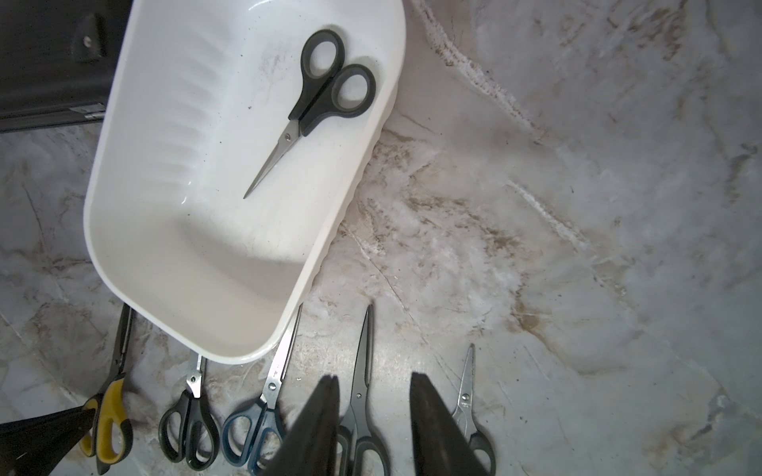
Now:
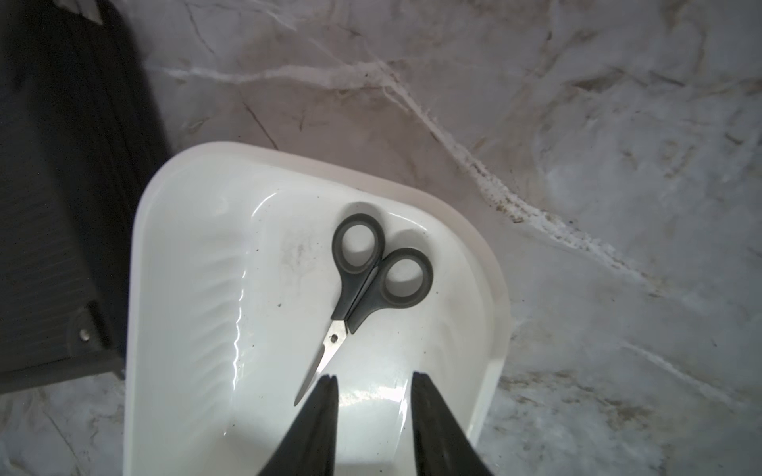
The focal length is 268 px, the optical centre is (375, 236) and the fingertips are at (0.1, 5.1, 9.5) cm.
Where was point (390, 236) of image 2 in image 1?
[350, 58]
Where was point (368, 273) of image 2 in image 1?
[325, 80]
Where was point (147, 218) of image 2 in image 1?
out of view
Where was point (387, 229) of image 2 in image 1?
[349, 49]
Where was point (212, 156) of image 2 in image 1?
out of view
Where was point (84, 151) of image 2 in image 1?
out of view
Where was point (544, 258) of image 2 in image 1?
[463, 99]
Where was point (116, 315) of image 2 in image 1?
[116, 35]
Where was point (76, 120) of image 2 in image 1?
out of view
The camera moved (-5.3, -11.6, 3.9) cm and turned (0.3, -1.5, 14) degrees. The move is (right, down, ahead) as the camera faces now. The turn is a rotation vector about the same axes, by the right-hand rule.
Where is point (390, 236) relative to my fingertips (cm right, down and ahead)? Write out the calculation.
Same point in image 1: (350, 58)
Lens distortion: small, but non-square pixels can throw off triangulation
Depth by eye ≈ 16.8 cm
Right of the camera = (x - centre x) × depth / focal length = (390 - 375) × 16.8 / 268 = 0.9 cm
Down from the camera = (y - centre y) × depth / focal length = (236 - 236) × 16.8 / 268 = 0.0 cm
Offset = (right, down, depth) - fingertips = (0.9, 0.0, 16.8) - (0.1, 5.1, 9.5) = (0.8, -5.1, 7.3) cm
Between the fingers? no
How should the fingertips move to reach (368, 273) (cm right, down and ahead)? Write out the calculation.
Same point in image 1: (325, 80)
Lens distortion: small, but non-square pixels can throw off triangulation
Depth by eye ≈ 16.4 cm
Right of the camera ≈ -0.4 cm
Down from the camera ≈ 2.1 cm
Offset = (right, down, depth) - fingertips = (-0.4, 2.1, 16.4) - (0.1, 5.1, 9.5) = (-0.5, -3.0, 6.9) cm
Between the fingers? no
